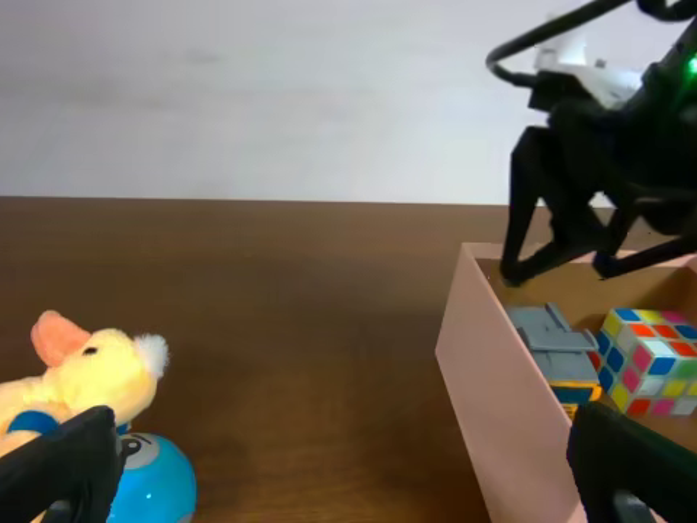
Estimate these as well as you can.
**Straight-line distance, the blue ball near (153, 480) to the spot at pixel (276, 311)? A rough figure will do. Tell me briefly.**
Best guess: 22 centimetres.

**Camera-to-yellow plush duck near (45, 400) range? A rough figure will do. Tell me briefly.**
Somewhere near 22 centimetres.

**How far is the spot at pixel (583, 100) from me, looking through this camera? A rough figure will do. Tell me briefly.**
The depth is 23 centimetres.

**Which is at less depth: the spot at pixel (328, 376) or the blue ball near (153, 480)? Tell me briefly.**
The blue ball near (153, 480), I think.

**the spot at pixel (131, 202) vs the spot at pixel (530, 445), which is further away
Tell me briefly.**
The spot at pixel (131, 202) is the farther one.

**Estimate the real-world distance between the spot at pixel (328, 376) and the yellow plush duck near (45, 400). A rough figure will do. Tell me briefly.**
About 19 centimetres.

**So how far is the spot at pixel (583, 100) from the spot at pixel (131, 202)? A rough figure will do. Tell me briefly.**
Close to 52 centimetres.

